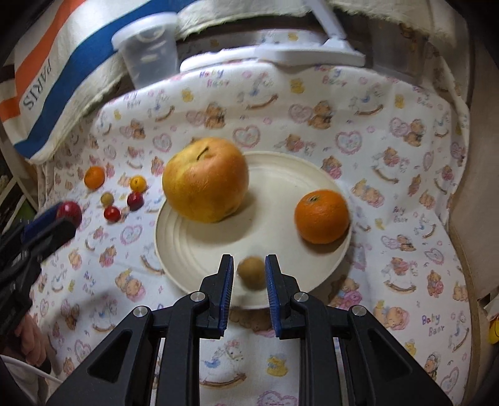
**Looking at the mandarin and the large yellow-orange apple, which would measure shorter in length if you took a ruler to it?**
mandarin

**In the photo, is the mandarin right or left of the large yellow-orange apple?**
right

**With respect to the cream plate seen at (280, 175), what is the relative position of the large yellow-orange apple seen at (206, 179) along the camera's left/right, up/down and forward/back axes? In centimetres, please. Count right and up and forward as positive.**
[-7.1, -1.9, -8.5]

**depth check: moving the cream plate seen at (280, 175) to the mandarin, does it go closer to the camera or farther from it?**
closer

